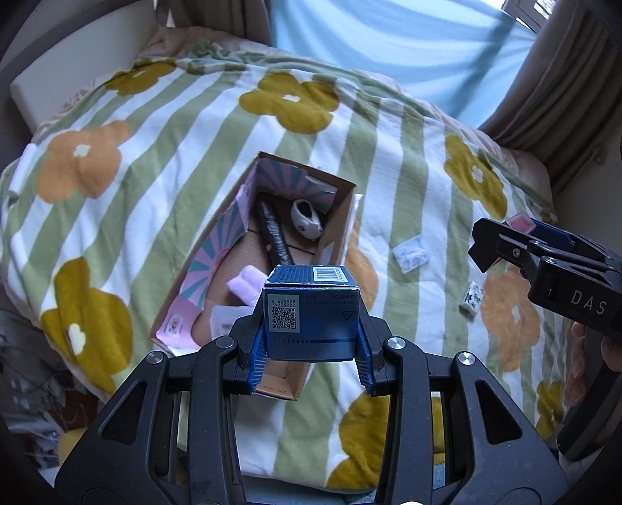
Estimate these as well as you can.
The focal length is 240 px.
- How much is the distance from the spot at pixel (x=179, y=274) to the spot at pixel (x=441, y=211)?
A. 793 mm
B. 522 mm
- B. 522 mm
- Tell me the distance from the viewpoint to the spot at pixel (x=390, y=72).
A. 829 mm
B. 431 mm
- A. 829 mm
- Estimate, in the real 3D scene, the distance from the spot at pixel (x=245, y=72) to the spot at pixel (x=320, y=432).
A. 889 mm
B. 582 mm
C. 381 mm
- A. 889 mm
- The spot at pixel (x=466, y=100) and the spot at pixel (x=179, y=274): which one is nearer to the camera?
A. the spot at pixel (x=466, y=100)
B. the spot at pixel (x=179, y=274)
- B. the spot at pixel (x=179, y=274)
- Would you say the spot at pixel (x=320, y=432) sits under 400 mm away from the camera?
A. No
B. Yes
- B. Yes
